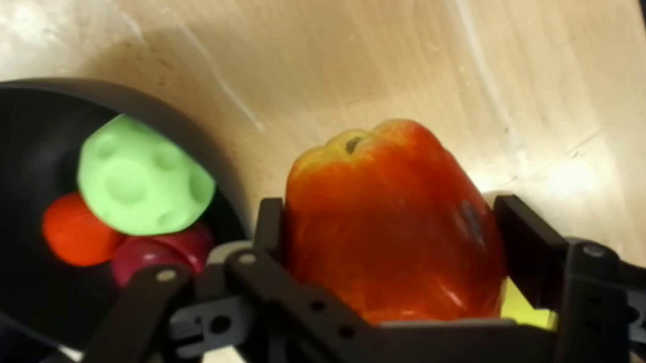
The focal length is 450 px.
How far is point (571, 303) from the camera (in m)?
0.09
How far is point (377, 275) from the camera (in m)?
0.13
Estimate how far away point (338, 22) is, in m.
0.23
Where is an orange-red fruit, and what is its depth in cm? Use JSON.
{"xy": [77, 229], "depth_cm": 24.9}
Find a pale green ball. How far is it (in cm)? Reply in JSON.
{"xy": [139, 180], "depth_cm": 20.7}
